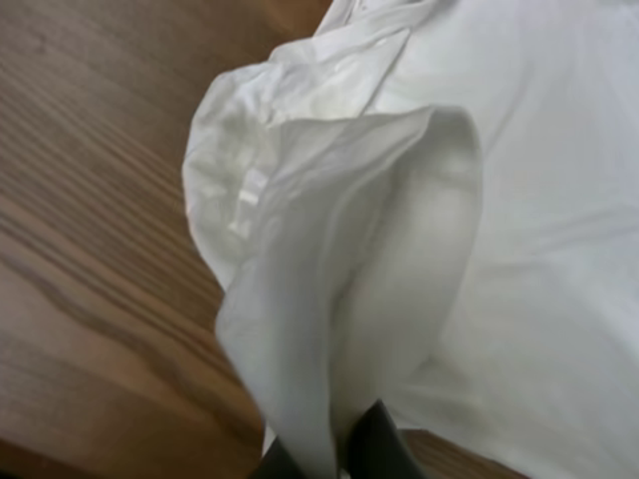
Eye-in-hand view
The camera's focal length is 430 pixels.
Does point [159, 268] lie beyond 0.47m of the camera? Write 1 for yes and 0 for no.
0
